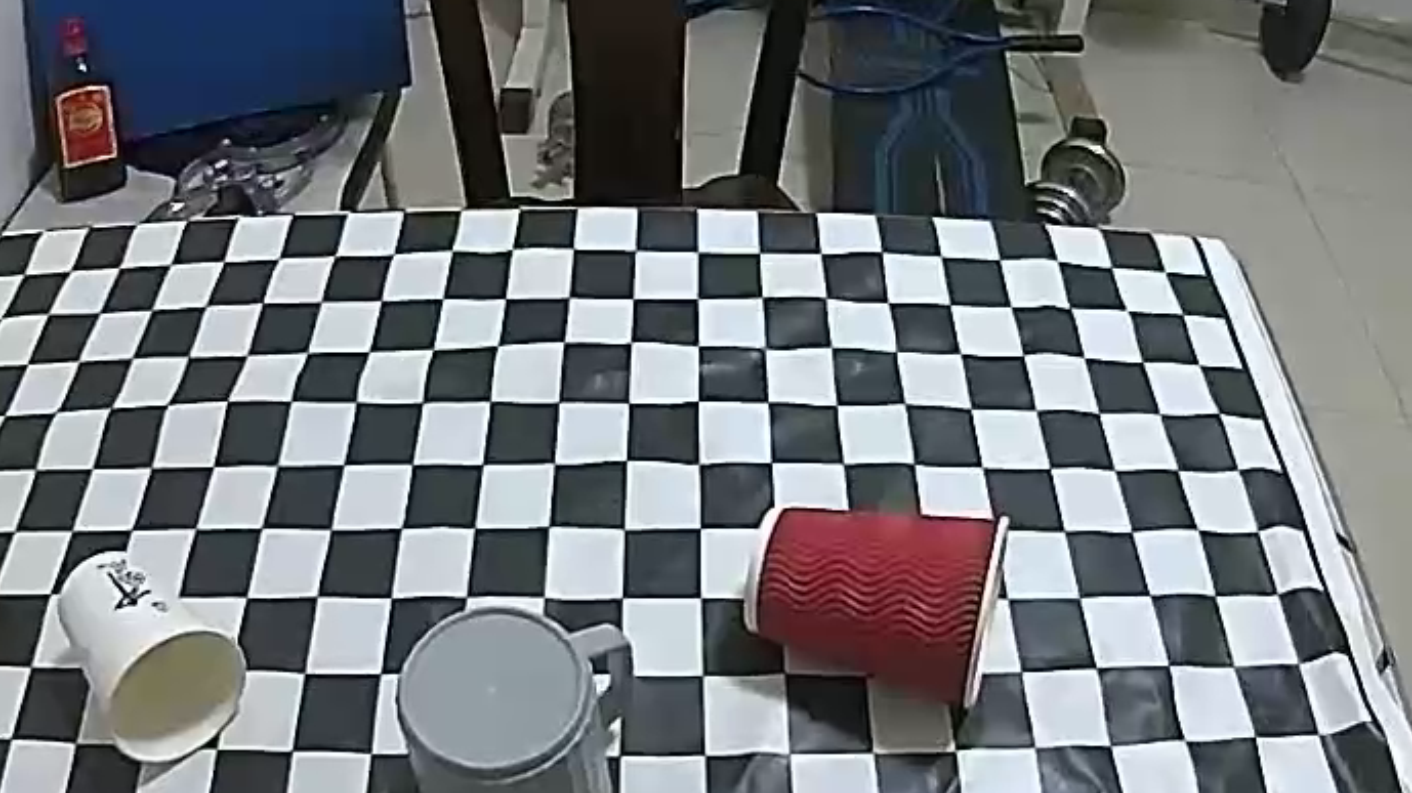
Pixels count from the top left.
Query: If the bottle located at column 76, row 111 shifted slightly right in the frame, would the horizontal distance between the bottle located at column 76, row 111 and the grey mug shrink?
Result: yes
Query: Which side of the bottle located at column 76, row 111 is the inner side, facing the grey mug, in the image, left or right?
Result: right
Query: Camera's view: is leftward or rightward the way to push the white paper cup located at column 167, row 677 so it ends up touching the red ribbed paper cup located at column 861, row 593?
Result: rightward
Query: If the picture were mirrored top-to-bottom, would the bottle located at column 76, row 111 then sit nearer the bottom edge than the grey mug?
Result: yes
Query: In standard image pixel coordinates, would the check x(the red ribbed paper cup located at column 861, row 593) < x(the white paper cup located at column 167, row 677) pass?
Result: no
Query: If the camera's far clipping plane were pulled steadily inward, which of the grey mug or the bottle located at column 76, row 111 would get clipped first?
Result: the bottle
